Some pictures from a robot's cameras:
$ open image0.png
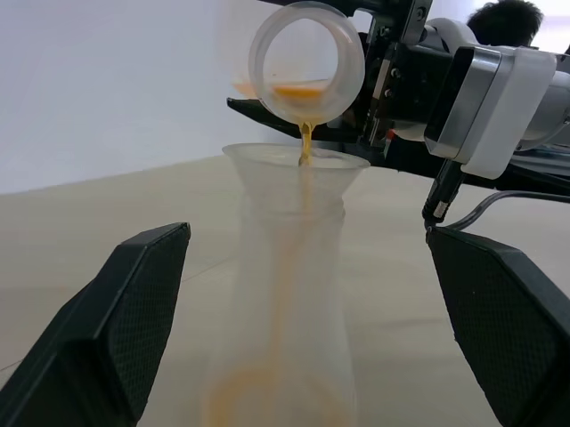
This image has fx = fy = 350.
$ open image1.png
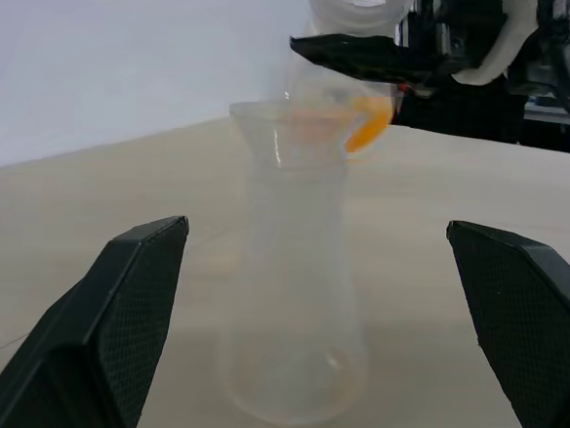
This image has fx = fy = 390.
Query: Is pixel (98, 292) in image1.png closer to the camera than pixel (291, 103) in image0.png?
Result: Yes.
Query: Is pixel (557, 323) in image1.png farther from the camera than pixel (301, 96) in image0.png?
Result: No.
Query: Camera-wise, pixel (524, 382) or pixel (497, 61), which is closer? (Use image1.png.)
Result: Pixel (524, 382).
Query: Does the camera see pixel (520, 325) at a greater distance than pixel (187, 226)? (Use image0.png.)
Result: No.
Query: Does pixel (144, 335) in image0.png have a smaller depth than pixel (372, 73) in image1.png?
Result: Yes.
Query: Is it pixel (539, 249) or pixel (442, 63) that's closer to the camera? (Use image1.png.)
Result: Pixel (539, 249).
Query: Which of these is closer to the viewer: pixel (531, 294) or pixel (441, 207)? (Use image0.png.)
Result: Pixel (531, 294).
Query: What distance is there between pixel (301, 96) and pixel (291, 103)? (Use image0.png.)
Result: About 6 millimeters.
